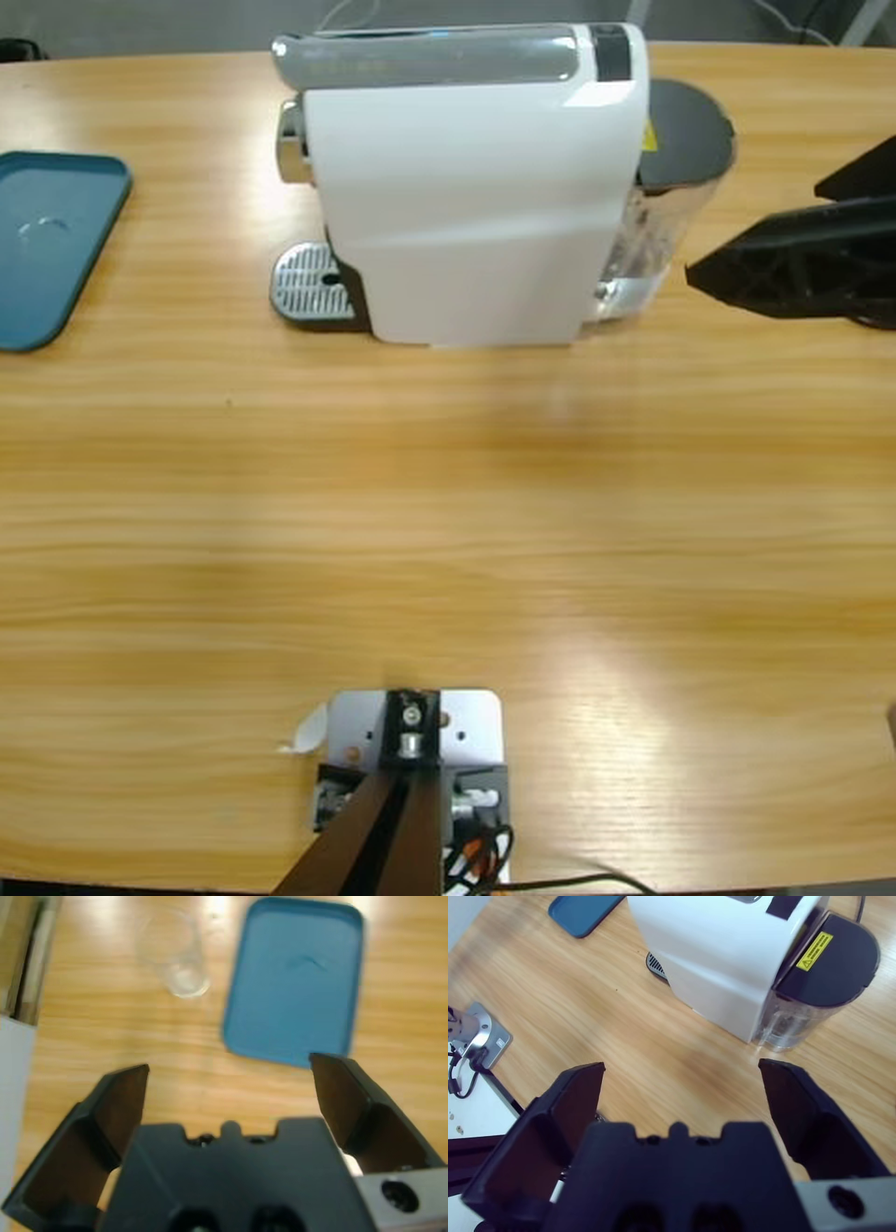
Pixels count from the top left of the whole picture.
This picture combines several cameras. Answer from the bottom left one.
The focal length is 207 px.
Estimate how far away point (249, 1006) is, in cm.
29.8
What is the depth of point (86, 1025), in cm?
32.7
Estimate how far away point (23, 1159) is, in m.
0.321
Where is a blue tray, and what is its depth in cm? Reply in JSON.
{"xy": [294, 980], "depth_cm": 29.3}
